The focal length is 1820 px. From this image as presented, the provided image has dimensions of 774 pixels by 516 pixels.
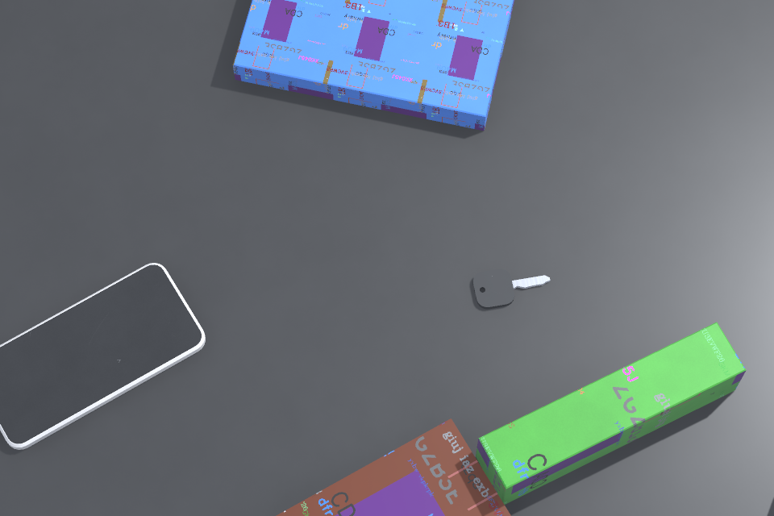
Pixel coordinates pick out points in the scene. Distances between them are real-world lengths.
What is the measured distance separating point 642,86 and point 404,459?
32.9 centimetres

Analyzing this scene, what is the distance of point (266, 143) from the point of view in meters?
1.286

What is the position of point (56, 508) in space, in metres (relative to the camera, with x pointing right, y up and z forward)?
(-0.215, -0.163, 1.186)

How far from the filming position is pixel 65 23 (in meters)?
1.323

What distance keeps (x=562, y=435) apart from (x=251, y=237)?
10.28 inches

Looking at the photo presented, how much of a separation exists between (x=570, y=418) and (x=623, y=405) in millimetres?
35

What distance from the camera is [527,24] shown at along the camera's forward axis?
52.07 inches

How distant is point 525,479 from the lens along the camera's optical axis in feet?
3.772

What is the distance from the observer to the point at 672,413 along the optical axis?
3.888 feet

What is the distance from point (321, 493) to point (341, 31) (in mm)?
336

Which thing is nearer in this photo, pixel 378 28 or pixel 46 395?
pixel 46 395

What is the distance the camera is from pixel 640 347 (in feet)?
4.028

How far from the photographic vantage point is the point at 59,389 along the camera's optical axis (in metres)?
1.208

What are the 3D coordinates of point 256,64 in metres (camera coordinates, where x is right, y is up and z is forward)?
(-0.092, 0.136, 1.284)

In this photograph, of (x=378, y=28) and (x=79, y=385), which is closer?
(x=79, y=385)

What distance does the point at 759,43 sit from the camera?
4.318ft
